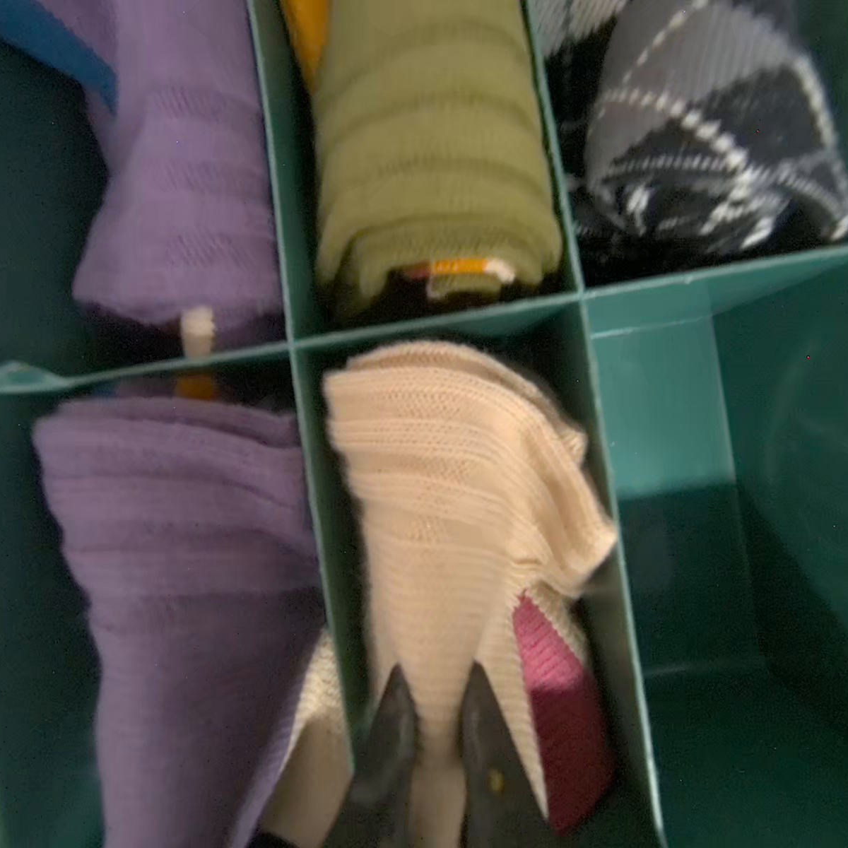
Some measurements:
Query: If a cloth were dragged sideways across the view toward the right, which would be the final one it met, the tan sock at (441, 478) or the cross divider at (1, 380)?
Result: the tan sock
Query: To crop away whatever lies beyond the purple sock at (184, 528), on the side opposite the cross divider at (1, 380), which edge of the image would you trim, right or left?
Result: right
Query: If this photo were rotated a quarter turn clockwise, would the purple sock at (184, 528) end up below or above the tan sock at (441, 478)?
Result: above
